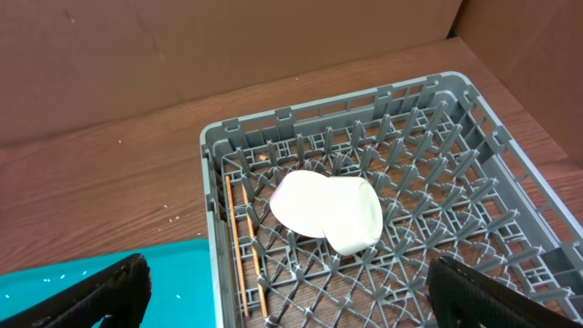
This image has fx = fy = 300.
What does the arm have to do, in the gripper's frame, to bring its fingertips to the teal tray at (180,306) (inches)? Return JSON. Positive means right and down and forward.
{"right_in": -6.7, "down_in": 12.8, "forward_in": 9.9}

